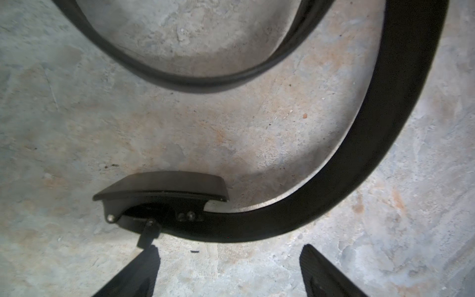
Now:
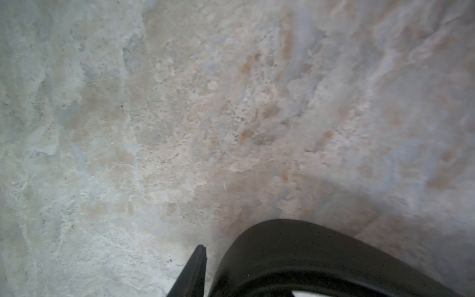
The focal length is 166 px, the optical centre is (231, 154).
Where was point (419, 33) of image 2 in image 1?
out of view
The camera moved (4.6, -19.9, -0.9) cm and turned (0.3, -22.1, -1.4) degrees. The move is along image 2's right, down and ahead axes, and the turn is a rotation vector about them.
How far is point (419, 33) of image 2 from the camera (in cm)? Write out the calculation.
In image 1: out of view, so can't triangulate
Depth: about 6.7 cm
